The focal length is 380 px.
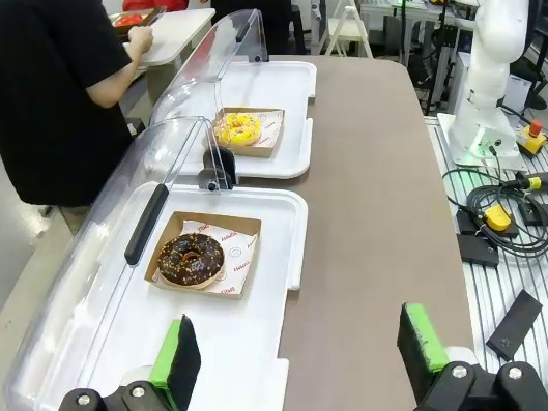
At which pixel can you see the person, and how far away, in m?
(35,69), 0.529 m

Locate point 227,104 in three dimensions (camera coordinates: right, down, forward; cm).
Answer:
(-10.5, -23.1, 83.1)

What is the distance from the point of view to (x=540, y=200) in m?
0.791

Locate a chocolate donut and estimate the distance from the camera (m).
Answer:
[192,259], 0.507 m

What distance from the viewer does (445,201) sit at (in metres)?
0.610

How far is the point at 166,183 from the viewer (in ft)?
1.249

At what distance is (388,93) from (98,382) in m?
0.848

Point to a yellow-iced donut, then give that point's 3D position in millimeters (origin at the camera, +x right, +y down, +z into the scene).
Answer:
(238, 128), at (-68, -148, 715)

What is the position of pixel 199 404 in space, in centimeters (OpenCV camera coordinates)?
(-8.6, 23.1, 38.9)

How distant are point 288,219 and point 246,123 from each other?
25.1 cm

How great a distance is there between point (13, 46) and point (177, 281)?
484 millimetres

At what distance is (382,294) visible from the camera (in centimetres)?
49.4

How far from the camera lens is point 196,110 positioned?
1.744 feet

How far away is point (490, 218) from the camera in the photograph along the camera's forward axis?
72.3 cm

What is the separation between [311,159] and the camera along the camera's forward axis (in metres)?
0.694

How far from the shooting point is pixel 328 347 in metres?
0.445

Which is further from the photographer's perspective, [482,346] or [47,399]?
[482,346]

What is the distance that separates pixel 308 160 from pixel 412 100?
38.0 centimetres

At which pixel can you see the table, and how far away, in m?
(373, 214), 0.596 m

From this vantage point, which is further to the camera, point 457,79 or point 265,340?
point 457,79
